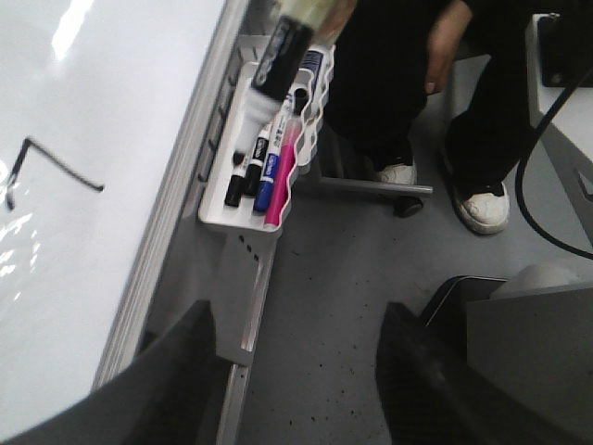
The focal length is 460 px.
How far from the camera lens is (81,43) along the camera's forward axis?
28.4 centimetres

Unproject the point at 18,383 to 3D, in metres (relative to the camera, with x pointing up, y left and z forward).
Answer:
(-0.090, 0.140, 0.232)

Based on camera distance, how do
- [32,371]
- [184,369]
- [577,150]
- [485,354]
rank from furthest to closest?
[485,354] > [577,150] > [32,371] > [184,369]

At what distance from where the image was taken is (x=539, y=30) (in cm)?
42.3

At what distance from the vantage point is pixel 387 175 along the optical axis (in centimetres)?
112.4

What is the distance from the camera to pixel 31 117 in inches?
10.17

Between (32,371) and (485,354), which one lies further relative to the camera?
(485,354)

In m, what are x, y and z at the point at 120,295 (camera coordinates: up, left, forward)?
(-0.055, 0.105, 0.275)

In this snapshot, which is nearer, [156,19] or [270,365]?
[156,19]

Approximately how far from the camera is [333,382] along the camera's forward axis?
1.005m

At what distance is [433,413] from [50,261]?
9.29 inches

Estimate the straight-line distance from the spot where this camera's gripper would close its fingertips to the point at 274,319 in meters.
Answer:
0.989

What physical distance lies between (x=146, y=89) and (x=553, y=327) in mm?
569

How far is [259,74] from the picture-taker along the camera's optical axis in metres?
0.169

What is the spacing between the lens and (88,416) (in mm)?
65

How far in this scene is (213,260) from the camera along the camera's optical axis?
1.666 ft

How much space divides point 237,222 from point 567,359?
17.14 inches

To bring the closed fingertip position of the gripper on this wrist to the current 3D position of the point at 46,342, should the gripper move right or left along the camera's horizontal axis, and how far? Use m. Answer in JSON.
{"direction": "left", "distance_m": 0.132}

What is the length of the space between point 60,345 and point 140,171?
0.111m

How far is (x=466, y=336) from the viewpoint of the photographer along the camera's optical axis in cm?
84.2

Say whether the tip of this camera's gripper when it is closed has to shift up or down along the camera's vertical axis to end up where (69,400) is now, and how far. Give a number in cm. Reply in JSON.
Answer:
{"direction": "down", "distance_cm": 7.2}

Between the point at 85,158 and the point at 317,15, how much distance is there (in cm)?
17.8

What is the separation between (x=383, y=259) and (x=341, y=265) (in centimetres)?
10.3

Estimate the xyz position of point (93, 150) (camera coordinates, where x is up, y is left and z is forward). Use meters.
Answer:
(0.032, 0.124, 0.278)

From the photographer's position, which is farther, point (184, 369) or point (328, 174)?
point (328, 174)

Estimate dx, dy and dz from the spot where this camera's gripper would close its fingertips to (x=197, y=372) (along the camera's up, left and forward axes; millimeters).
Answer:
(-2, 20, -21)

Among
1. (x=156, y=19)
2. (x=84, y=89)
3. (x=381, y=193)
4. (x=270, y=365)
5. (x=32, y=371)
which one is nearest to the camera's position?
(x=32, y=371)
